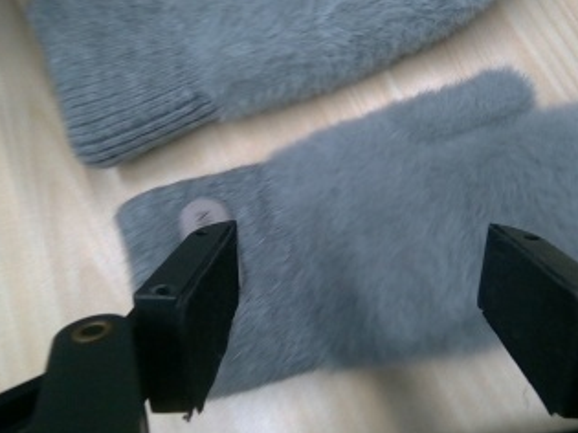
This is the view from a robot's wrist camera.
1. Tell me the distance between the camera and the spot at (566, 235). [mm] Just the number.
142
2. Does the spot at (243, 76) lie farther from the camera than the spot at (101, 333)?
Yes.
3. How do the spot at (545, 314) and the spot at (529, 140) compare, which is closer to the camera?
spot at (545, 314)
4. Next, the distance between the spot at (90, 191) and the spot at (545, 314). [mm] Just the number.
184
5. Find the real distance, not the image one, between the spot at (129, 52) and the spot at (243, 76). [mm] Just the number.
47
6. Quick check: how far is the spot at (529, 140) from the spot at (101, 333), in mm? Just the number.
158
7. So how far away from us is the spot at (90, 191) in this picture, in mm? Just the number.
189
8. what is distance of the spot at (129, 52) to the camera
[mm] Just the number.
166
